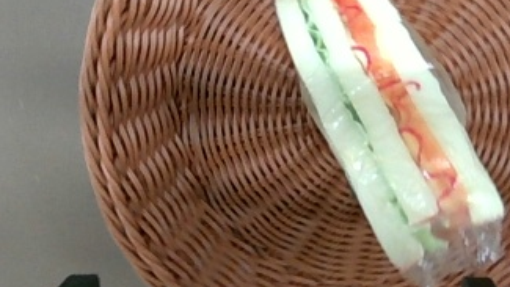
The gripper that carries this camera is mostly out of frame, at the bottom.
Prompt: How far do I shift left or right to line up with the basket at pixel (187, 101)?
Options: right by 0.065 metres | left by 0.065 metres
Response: left by 0.065 metres

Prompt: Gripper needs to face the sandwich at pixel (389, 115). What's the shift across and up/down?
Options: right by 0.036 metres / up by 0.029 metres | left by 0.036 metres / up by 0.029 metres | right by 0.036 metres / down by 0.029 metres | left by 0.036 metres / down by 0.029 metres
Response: right by 0.036 metres / up by 0.029 metres

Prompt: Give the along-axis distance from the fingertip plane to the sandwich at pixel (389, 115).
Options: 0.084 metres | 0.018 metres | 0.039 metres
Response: 0.084 metres

